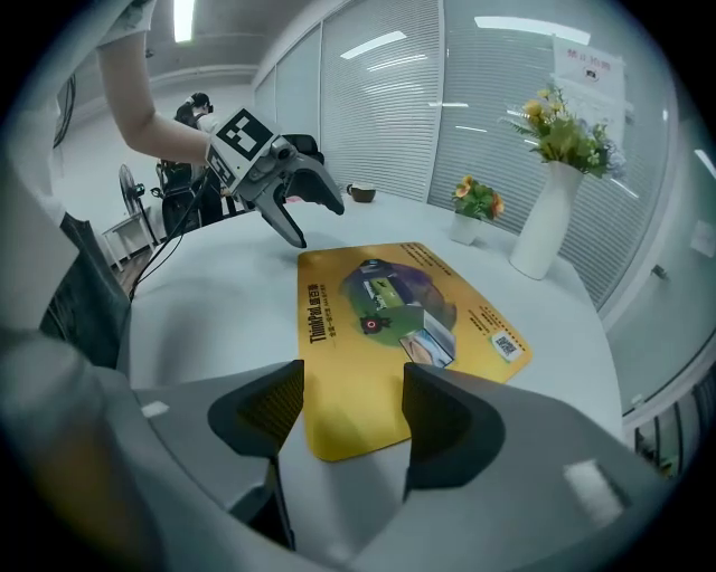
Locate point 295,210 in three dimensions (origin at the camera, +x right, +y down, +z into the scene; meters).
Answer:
(-0.203, -0.239, 0.518)

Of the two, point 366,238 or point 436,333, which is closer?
point 436,333

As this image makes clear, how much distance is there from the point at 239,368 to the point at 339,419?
0.100 meters

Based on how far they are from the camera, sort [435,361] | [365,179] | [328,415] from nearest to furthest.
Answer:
1. [328,415]
2. [435,361]
3. [365,179]

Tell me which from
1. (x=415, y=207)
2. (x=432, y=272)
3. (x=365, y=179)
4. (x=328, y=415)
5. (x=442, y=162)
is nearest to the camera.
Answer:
(x=328, y=415)

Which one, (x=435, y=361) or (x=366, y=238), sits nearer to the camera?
(x=435, y=361)

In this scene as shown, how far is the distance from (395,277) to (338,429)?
7.70 inches

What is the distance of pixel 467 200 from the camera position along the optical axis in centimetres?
29.4

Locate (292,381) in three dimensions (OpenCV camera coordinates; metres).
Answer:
(-0.034, 0.052, 0.079)

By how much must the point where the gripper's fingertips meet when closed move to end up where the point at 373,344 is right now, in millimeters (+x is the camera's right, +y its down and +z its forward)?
(22, 6, 49)

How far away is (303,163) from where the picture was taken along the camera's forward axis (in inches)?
8.11

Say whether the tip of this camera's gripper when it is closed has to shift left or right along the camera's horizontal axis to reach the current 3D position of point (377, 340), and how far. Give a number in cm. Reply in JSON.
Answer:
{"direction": "right", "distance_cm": 2.7}

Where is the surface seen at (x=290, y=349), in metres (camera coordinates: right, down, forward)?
(-0.064, 0.063, 0.149)

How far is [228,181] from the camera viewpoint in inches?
6.18

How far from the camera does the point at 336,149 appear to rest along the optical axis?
1150 millimetres

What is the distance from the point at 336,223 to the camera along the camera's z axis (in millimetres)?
416

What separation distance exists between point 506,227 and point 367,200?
65.5 cm

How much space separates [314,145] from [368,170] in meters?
0.535

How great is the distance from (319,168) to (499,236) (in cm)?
55.4

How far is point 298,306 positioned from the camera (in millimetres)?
192

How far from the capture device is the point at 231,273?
24.0 centimetres

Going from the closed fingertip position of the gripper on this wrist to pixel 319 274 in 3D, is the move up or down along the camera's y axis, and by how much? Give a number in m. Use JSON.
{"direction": "up", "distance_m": 0.065}

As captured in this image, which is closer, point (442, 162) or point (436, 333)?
point (436, 333)

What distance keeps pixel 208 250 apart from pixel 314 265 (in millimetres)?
267

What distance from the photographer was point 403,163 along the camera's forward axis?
850 mm

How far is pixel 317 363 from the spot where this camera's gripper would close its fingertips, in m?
0.047

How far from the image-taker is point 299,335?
16.0 centimetres
